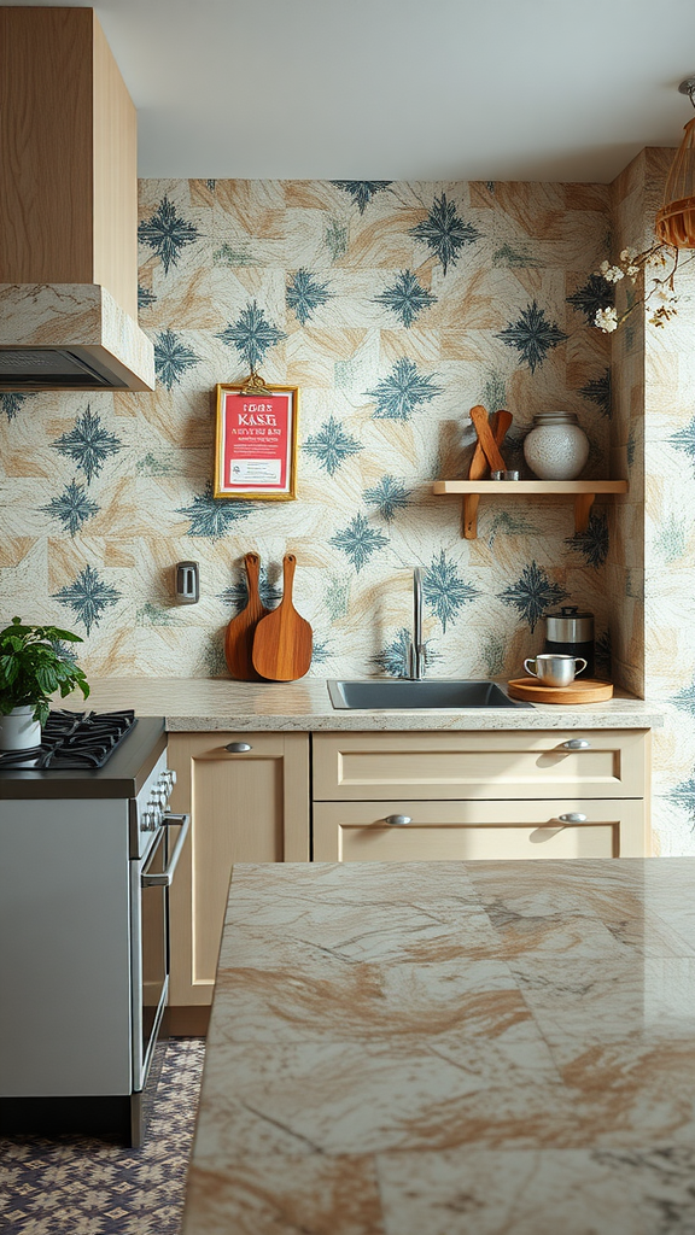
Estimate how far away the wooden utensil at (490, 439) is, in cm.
342.2
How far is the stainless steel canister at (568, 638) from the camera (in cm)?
337.7
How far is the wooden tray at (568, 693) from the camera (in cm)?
307.2
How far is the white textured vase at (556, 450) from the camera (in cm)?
334.4
